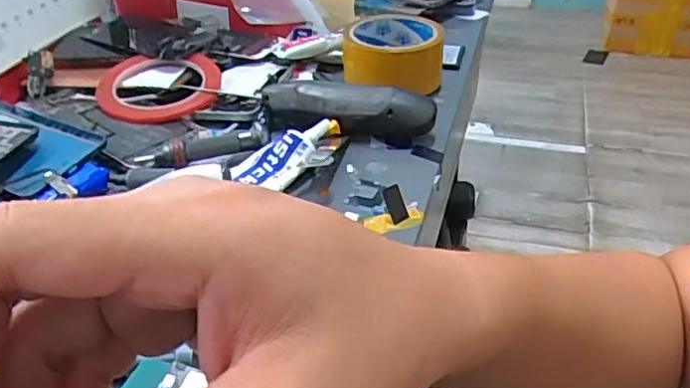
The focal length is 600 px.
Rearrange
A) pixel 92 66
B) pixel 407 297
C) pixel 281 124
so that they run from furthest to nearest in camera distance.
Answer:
pixel 92 66, pixel 281 124, pixel 407 297

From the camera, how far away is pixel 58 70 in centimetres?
58.9

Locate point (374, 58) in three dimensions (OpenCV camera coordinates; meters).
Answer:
(0.027, -0.125, 0.553)

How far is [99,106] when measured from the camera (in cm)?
52.2

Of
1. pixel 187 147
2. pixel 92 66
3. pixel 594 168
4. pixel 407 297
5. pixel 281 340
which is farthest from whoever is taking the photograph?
pixel 594 168

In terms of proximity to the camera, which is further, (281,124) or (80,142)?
(281,124)

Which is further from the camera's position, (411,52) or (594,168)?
(594,168)

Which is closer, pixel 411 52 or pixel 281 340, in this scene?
pixel 281 340

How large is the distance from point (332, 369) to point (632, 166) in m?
1.899

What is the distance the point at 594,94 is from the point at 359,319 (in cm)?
228.0

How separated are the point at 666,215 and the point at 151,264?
5.619ft

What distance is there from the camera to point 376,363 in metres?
0.156

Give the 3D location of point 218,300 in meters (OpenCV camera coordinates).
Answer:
(-0.030, 0.026, 0.144)

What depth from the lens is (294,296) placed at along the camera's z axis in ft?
0.481

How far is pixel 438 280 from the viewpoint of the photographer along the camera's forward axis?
7.43 inches

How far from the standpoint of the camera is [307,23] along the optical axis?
643 mm

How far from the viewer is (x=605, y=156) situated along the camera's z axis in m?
1.881

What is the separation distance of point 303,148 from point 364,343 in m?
0.295

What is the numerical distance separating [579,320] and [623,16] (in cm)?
253.5

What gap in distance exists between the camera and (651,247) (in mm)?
1512

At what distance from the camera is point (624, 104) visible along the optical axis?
2143 mm

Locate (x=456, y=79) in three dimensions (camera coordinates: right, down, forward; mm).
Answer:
(113, -116, 604)

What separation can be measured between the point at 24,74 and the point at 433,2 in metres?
0.461
